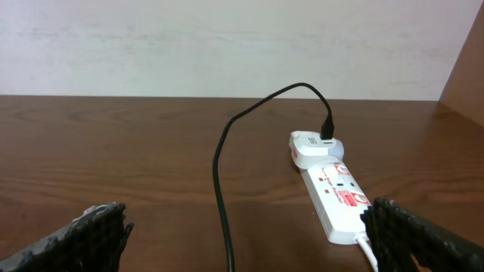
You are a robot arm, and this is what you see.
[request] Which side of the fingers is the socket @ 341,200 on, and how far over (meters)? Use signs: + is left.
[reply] -0.123
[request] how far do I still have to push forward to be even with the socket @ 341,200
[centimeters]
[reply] 16.6
